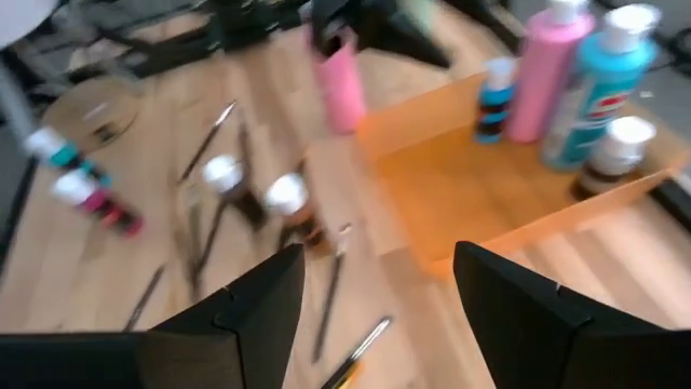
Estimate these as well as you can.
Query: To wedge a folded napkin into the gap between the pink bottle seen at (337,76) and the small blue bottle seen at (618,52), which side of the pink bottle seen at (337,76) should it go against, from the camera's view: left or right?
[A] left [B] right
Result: [B] right
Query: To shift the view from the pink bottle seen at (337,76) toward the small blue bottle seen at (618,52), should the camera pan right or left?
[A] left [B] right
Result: [B] right
